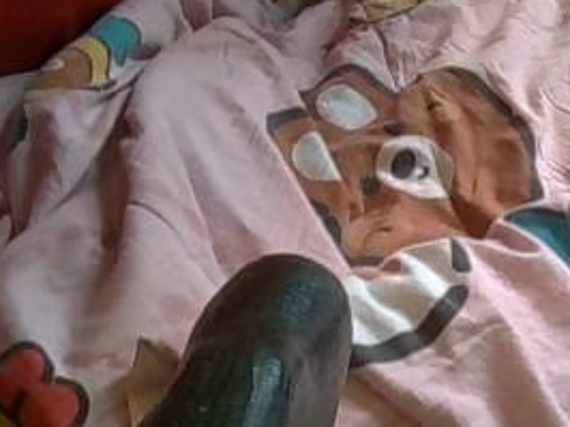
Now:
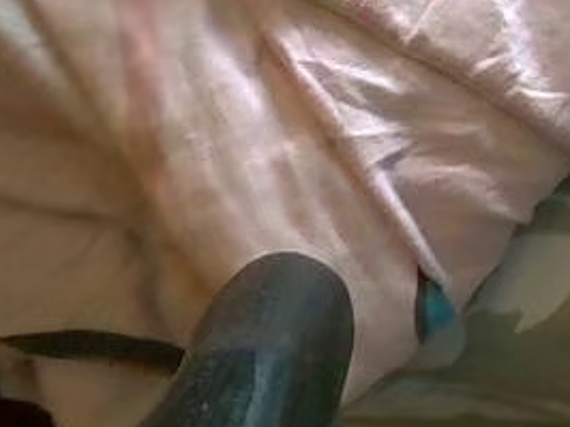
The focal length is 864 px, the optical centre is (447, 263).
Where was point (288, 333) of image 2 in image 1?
on the gripper
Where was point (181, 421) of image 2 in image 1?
on the gripper
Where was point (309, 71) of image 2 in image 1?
out of view
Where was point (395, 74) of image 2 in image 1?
out of view
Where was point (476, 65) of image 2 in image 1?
out of view
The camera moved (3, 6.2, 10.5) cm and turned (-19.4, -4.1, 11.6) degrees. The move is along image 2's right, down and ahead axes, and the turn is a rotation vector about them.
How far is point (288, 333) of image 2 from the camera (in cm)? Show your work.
Match in image 1: it moves with the camera, so can't triangulate
Depth by eye ≈ 8.0 cm
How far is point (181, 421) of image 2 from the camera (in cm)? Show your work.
Match in image 1: it moves with the camera, so can't triangulate
Depth by eye ≈ 6.6 cm
